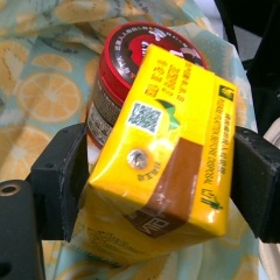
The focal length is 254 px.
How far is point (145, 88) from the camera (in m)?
0.085
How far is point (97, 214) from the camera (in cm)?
7.1
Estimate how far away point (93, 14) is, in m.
0.203
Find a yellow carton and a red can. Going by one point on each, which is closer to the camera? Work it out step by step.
Yellow carton: pixel (166, 158), depth ~ 7.4 cm
Red can: pixel (120, 64), depth ~ 13.5 cm
Depths: 7.4 < 13.5
Closer: yellow carton
